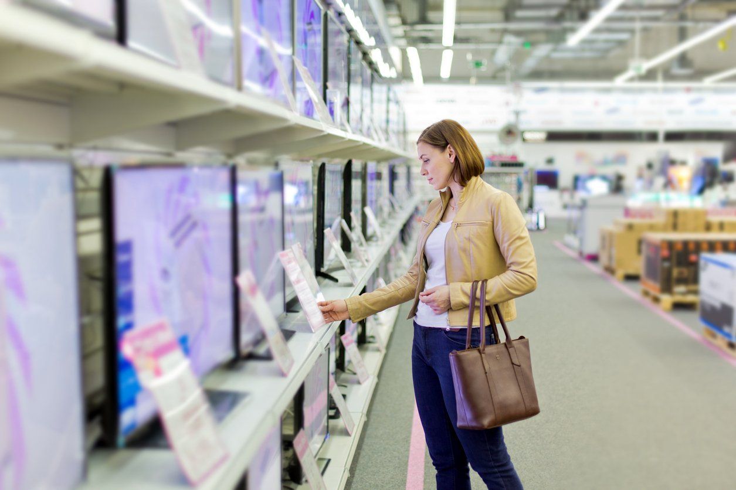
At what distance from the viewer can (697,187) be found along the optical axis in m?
12.7

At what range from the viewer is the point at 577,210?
1158cm

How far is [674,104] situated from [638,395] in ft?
46.4

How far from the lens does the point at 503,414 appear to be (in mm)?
1877

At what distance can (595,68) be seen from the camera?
17.3m

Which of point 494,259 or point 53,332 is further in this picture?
point 494,259

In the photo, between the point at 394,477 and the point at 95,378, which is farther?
the point at 394,477

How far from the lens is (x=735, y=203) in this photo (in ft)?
39.7

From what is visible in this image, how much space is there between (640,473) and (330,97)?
2.05 metres

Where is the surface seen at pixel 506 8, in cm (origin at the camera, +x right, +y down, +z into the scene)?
(264, -450, 1186)

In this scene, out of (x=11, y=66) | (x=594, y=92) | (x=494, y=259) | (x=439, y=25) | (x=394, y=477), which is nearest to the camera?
(x=11, y=66)

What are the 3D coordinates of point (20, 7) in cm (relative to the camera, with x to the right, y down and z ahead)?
(-34, -23, 62)

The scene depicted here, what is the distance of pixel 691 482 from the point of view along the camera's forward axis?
247cm

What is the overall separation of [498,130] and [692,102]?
5.44m

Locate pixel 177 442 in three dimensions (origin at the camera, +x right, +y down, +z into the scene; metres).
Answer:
(-0.28, 0.29, 0.91)

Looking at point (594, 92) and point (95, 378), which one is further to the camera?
point (594, 92)

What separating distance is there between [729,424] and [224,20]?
351cm

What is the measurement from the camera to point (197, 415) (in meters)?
0.99

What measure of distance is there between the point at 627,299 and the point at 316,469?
5952mm

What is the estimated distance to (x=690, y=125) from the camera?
1623 cm

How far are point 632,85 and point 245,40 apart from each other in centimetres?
1605

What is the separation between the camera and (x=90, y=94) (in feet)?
3.60

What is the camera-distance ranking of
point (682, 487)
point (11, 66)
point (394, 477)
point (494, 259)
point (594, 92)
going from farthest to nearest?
1. point (594, 92)
2. point (394, 477)
3. point (682, 487)
4. point (494, 259)
5. point (11, 66)
